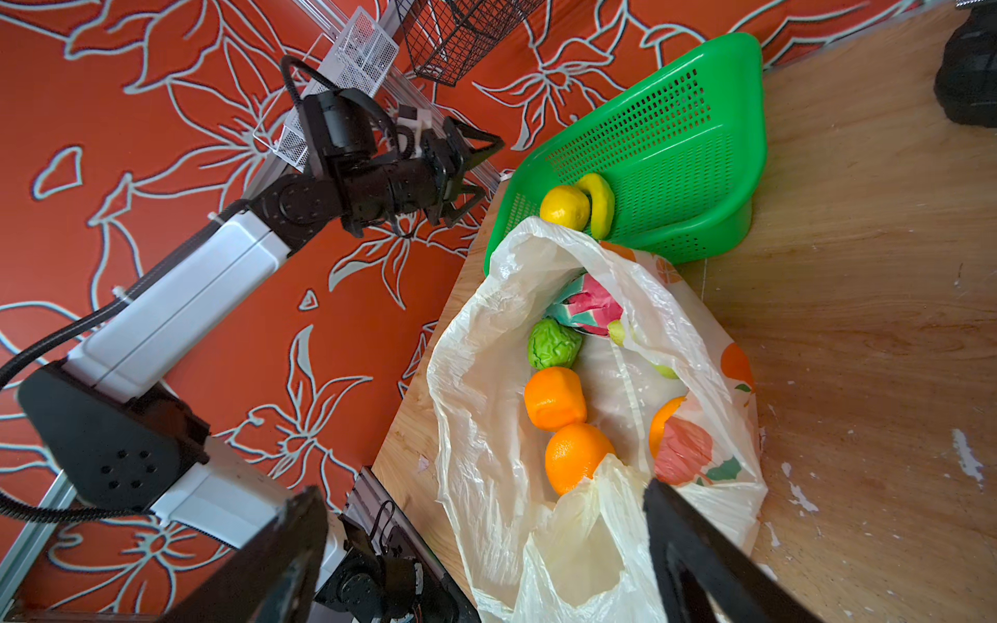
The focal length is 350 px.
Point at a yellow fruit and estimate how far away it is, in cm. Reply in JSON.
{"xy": [566, 208], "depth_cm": 52.8}
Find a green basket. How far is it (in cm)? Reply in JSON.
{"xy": [673, 141], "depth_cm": 50.6}
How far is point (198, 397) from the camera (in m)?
0.60
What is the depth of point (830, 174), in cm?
34.4
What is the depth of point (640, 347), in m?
0.24
